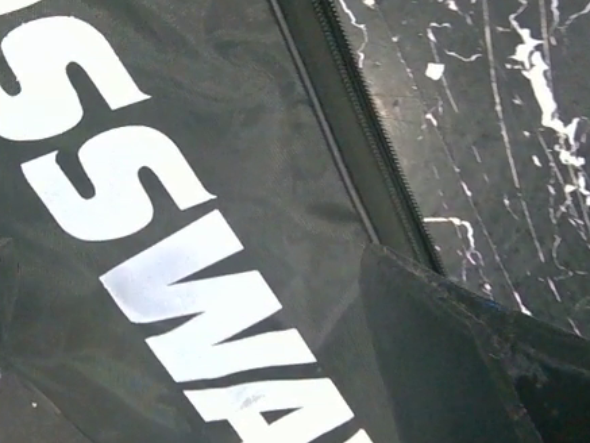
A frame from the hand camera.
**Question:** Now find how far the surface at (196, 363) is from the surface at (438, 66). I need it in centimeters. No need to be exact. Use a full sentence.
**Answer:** A string stretched from the surface at (438, 66) to the surface at (196, 363) would measure 14 cm.

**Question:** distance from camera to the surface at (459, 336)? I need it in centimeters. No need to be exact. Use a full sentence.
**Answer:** The depth of the surface at (459, 336) is 10 cm.

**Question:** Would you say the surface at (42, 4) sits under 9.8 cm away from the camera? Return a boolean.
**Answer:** false

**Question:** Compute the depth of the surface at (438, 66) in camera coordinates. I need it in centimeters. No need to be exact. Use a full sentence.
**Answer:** From where the picture was taken, the surface at (438, 66) is about 22 cm away.

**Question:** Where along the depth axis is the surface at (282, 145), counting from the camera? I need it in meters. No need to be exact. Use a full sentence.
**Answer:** Looking through the camera, the surface at (282, 145) is about 0.21 m away.

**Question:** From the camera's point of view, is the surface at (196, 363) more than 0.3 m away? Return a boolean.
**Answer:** false

